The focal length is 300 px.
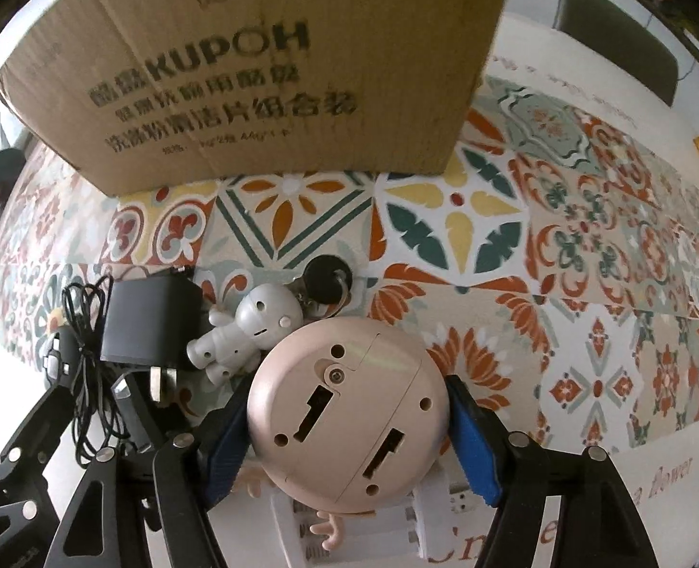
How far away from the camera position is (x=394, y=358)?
8.8cm

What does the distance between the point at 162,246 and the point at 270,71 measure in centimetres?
11.7

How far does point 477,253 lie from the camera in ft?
0.461

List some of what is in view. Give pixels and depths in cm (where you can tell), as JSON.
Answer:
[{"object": "black key fob", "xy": [325, 276], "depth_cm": 13.1}, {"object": "chair", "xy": [620, 31]}, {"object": "white battery holder", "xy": [370, 525], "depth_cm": 10.2}, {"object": "round pink toy", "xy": [349, 413], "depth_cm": 8.2}]

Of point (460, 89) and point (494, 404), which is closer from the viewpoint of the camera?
point (460, 89)

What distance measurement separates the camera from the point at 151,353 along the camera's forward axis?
0.335 ft

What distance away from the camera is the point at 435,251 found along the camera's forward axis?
141 mm

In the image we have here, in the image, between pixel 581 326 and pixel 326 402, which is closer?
pixel 326 402

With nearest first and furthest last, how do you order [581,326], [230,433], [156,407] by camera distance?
[230,433], [156,407], [581,326]

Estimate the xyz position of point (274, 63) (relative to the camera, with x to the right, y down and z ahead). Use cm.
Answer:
(-2.7, -8.0, 8.2)

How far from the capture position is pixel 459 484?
10.7 centimetres

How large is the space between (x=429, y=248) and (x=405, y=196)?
3.3cm

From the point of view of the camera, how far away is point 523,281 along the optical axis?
135mm

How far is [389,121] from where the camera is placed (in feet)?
0.370

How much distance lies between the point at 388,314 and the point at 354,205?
5.9 cm

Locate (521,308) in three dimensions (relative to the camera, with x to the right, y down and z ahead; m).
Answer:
(0.087, 0.011, 0.131)

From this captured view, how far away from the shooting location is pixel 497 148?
6.41 inches

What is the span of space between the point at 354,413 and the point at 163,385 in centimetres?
8.8
